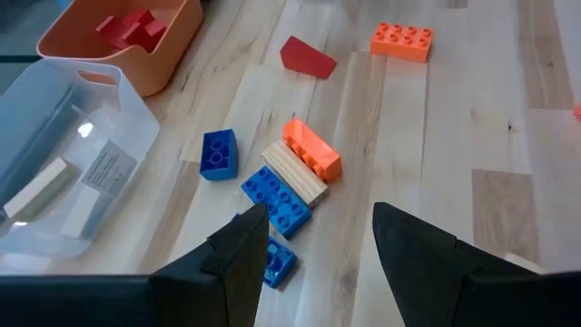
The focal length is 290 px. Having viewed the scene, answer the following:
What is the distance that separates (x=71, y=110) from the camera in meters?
0.38

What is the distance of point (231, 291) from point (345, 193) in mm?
225

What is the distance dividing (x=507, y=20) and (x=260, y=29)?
309mm

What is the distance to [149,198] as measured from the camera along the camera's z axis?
319 mm

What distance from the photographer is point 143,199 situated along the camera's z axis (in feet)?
1.05

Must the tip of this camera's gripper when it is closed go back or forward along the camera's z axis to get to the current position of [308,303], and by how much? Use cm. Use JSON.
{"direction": "forward", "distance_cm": 13.2}

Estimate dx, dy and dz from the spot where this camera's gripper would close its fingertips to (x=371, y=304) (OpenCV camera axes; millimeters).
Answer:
(52, 91, 122)

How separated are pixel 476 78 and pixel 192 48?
0.37 meters

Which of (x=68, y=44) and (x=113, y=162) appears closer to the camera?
(x=113, y=162)

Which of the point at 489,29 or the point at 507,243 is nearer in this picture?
the point at 507,243

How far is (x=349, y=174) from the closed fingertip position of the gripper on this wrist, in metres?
0.18

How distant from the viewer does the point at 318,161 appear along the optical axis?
10.48 inches

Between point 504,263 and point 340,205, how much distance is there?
213 millimetres

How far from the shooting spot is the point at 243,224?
85 millimetres

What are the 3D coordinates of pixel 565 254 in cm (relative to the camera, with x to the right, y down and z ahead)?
(20.8, 6.7, 22.2)

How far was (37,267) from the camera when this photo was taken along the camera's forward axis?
0.30 meters

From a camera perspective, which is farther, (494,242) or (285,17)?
(285,17)

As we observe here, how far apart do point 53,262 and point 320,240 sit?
11.01 inches

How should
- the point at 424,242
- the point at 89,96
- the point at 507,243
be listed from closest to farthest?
1. the point at 424,242
2. the point at 507,243
3. the point at 89,96

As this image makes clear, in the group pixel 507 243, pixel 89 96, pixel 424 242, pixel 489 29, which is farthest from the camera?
pixel 89 96

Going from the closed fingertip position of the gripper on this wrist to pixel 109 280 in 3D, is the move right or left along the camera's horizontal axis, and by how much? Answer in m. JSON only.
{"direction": "left", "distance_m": 0.033}

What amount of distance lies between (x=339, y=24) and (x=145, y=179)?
1.024 feet

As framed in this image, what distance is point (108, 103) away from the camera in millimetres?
383

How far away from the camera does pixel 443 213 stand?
0.831 feet

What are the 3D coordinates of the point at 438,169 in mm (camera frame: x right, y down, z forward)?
(135, 3, 273)

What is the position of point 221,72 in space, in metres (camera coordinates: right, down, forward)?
(-0.096, -0.126, 0.392)

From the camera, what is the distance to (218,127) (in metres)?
0.35
